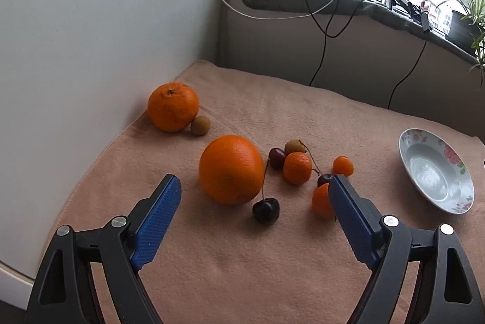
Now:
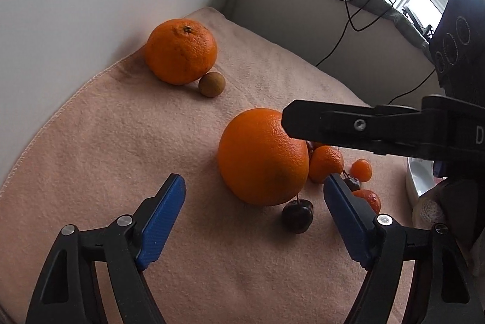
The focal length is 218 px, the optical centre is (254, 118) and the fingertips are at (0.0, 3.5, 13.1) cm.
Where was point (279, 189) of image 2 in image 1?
[233, 189]
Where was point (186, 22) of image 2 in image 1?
[169, 85]
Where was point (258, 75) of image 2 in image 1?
[241, 108]
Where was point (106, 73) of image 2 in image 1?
[123, 134]
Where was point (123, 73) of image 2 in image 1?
[136, 131]
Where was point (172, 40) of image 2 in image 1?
[161, 101]
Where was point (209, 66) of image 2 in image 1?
[193, 113]
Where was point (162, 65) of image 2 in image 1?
[160, 120]
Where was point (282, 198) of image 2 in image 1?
[241, 196]
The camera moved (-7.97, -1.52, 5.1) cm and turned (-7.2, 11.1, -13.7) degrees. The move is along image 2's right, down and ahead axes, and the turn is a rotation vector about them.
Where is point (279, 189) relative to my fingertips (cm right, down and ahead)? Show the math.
Same point in image 1: (233, 189)
Lens distortion: small
Corrected for the turn = (233, 189) rotated by (7.2, -11.1, 13.7) degrees = (177, 150)
Parallax in x = 177 − 279 = -102 px
Pixels from centre = 177 − 254 = -77 px
Depth = (focal length × move right − pixels from centre × move ahead) ÷ parallax = (218 × (-7.97) − (-77) × 5.1) ÷ (-102) = (-1737.46 − (-392.7)) ÷ (-102) = -1344.76 ÷ (-102) = 13.2 cm
Right of the camera ≈ 1.6 cm
Down from the camera ≈ 4.5 cm
From the fingertips = (right, down, depth) − fingertips = (1.6, 4.5, 13.2) − (0.0, 3.5, 13.1) = (1.6, 1.0, 0.1) cm
Between the fingers? yes
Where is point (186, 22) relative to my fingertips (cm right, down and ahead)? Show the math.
Same point in image 1: (169, 85)
Lens distortion: large, but it has little effect on this depth
Corrected for the turn = (169, 85) rotated by (7.2, -11.1, 13.7) degrees = (128, 24)
Parallax in x = 128 − 186 = -58 px
Pixels from centre = 128 − 254 = -126 px
Depth = (focal length × move right − pixels from centre × move ahead) ÷ parallax = (218 × (-7.97) − (-126) × 5.1) ÷ (-58) = (-1737.46 − (-642.6)) ÷ (-58) = -1094.86 ÷ (-58) = 18.9 cm
Right of the camera ≈ -6.6 cm
Down from the camera ≈ -9.4 cm
From the fingertips = (right, down, depth) − fingertips = (-6.6, -9.4, 18.9) − (0.0, 3.5, 13.1) = (-6.6, -12.9, 5.8) cm
Between the fingers? no
